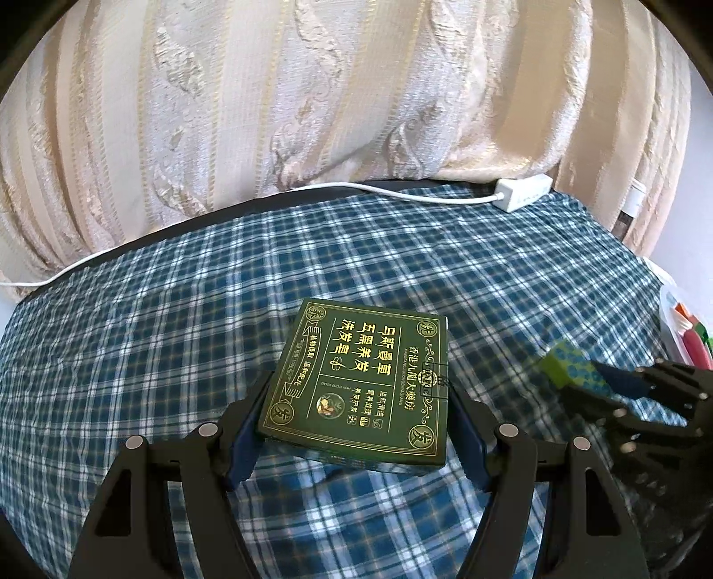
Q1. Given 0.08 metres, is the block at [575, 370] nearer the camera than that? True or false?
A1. false

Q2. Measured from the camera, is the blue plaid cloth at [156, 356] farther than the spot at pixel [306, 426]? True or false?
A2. true

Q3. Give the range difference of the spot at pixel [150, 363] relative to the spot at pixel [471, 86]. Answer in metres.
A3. -0.086 metres

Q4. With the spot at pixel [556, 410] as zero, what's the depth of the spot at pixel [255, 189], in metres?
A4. 0.191 metres

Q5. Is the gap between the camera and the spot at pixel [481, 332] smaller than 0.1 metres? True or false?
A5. false

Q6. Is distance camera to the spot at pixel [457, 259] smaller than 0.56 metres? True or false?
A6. true

